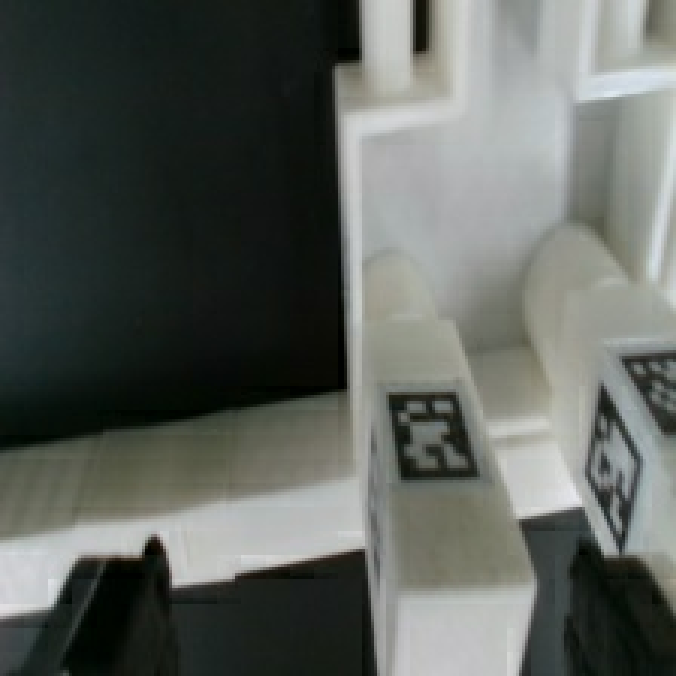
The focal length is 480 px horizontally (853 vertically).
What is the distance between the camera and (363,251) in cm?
17.3

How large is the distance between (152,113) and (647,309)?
0.161 m

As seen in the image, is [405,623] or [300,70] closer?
[405,623]

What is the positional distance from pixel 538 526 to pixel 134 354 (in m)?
0.184

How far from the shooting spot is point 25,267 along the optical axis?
166 mm

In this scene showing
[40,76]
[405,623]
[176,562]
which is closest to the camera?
[405,623]

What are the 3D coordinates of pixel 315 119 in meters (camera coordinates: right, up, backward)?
(-0.009, 0.040, -0.160)

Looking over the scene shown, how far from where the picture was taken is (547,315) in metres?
0.170

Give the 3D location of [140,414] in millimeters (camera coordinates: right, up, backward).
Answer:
(-80, -18, -189)

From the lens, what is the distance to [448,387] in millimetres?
135

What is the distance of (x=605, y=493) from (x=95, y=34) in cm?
17.2

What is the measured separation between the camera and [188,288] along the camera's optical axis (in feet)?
0.572

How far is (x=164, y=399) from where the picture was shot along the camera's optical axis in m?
0.188

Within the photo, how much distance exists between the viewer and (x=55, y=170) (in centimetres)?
15.8

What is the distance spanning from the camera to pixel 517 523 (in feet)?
0.359

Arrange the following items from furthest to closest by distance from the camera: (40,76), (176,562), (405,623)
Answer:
(176,562), (40,76), (405,623)

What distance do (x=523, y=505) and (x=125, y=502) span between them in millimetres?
145

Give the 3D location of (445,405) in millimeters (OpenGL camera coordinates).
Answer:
(28, -11, -131)

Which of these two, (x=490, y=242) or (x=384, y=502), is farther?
(x=490, y=242)

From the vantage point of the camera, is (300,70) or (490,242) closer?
(300,70)

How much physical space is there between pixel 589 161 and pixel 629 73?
39 millimetres

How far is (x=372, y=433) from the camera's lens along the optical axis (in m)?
0.134

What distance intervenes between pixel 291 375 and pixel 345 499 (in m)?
0.037
